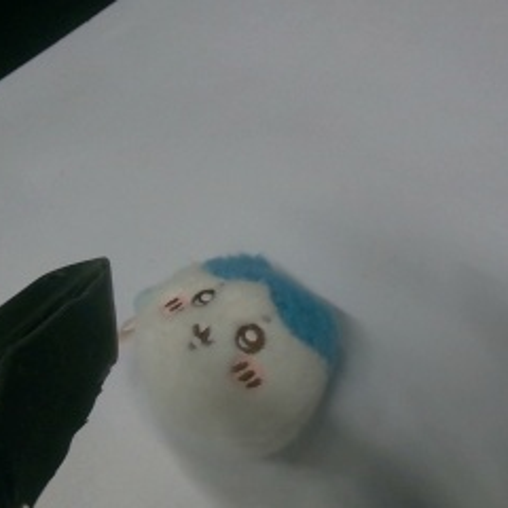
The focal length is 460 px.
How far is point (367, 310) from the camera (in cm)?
15.8
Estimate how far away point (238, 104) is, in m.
0.250
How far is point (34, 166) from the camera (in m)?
0.265
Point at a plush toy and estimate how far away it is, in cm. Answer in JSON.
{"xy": [231, 354], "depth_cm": 12.4}
